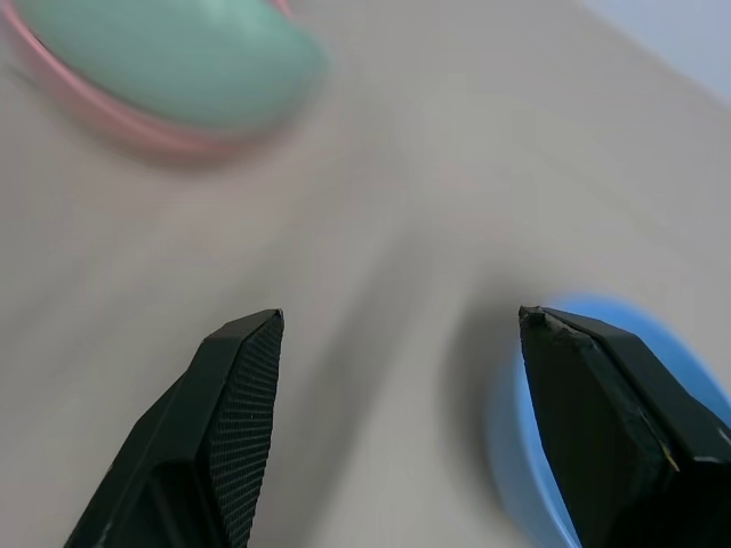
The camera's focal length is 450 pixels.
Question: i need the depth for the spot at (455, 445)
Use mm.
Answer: 211 mm from the camera.

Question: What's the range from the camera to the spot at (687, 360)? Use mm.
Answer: Roughly 232 mm from the viewpoint.

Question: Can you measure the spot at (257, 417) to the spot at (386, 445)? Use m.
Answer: Roughly 0.133 m.

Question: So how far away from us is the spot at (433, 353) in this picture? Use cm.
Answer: Somewhere near 23.4 cm.

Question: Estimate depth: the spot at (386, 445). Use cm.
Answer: Looks like 19.9 cm.

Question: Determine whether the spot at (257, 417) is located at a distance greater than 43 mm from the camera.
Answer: Yes.

